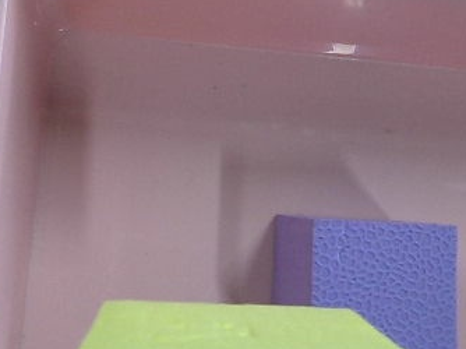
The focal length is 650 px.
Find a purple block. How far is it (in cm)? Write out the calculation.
Location: (391, 271)
Edge pixels: (273, 294), (455, 303)
Size in pixels = √((455 - 273)² + (303 - 294)²) = 182 px
Actual size ≈ 7.9 cm
Distance from the camera = focal length × actual size / size in pixels = 650 × 7.9 / 182 = 28.2 cm
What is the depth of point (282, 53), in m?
0.33
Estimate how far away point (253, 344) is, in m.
0.12
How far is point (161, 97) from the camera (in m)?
0.32
